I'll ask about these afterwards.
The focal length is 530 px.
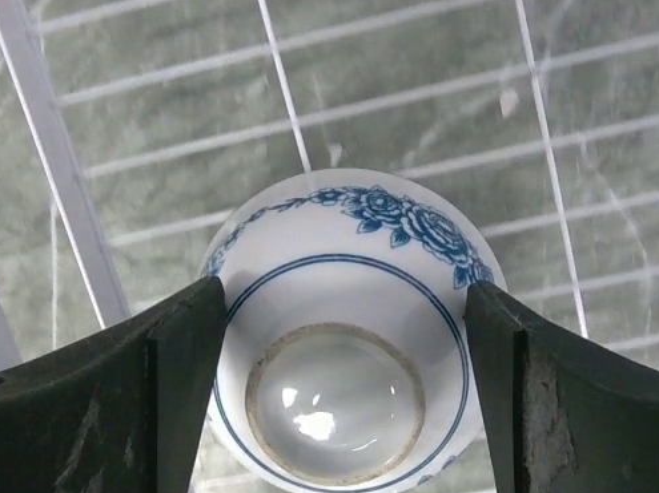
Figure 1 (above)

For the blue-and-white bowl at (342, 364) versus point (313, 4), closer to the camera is the blue-and-white bowl at (342, 364).
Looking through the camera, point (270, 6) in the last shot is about 218 mm away.
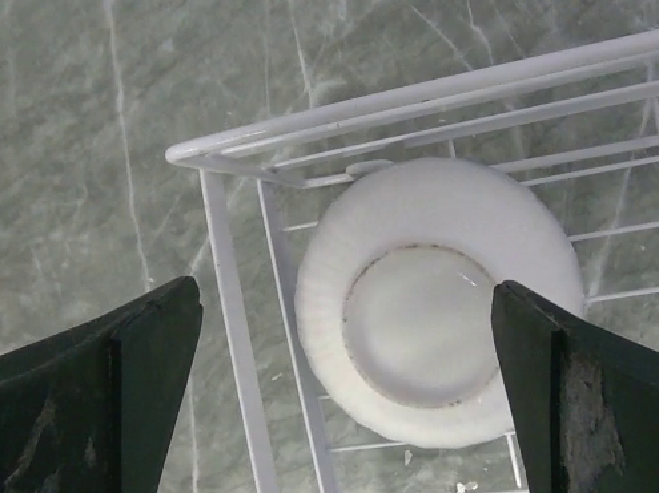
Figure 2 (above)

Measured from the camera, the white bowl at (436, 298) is 164 mm away.
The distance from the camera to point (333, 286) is 181 mm.
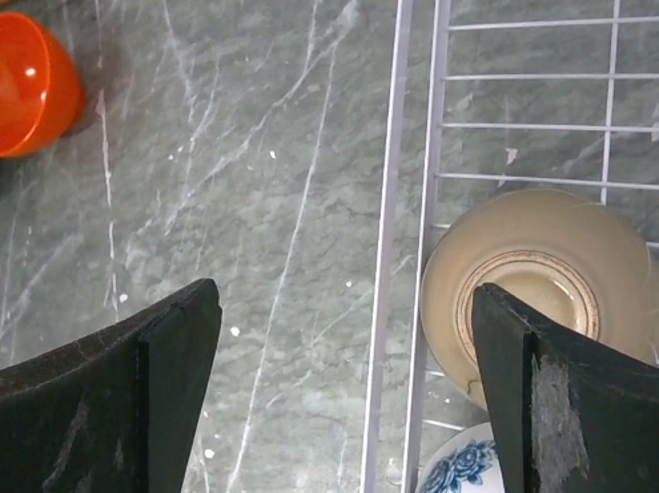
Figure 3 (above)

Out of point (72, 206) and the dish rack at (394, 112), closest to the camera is the dish rack at (394, 112).
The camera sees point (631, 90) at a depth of 271 mm.
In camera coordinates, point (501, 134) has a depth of 302 mm.
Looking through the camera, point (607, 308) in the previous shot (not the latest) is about 251 mm away.
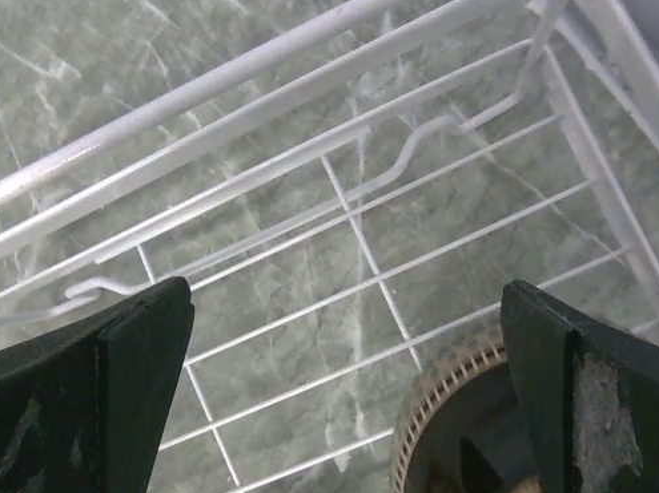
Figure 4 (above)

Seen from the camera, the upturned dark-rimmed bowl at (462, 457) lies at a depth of 154 mm.
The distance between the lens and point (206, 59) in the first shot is 226 mm.
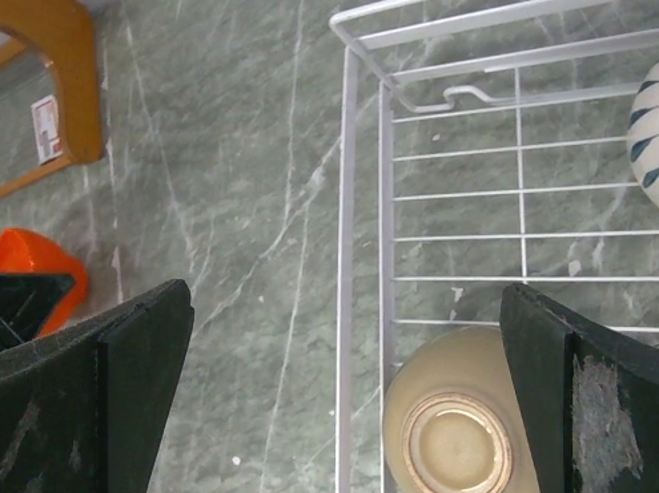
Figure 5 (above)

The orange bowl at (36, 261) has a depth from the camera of 505 mm.
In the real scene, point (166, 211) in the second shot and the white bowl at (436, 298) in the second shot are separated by 201 mm, point to point.
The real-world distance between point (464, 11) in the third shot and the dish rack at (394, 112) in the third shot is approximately 138 mm.
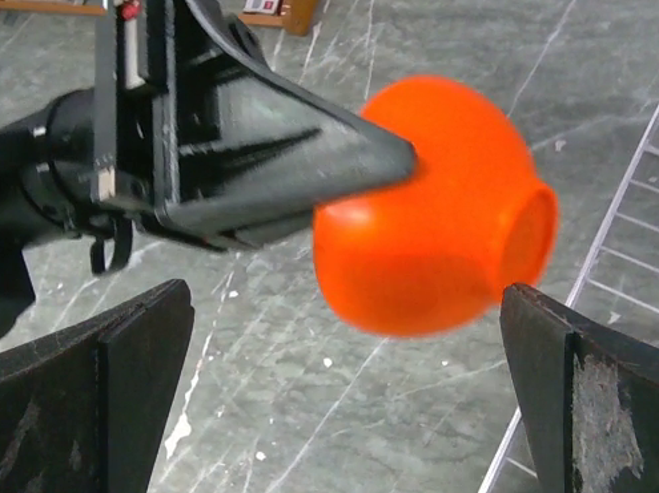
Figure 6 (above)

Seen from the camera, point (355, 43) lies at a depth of 517 mm.
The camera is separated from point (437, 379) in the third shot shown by 320 mm.
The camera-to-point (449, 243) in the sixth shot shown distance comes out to 171 mm.
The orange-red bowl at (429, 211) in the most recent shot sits 170 mm from the camera.
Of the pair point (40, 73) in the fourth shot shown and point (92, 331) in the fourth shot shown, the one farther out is point (40, 73) in the fourth shot shown.
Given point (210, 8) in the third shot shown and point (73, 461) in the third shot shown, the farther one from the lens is point (210, 8) in the third shot shown.
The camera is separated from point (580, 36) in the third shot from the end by 220 mm.
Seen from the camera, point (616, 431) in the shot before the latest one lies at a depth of 83 mm.
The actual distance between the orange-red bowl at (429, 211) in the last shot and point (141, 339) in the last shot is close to 96 mm.
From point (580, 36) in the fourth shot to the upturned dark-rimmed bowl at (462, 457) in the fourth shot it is 183 mm.
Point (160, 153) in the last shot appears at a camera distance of 183 mm.
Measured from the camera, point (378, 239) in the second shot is 180 mm away.
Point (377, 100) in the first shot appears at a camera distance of 222 mm.
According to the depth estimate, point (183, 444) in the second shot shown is 320 mm from the camera.
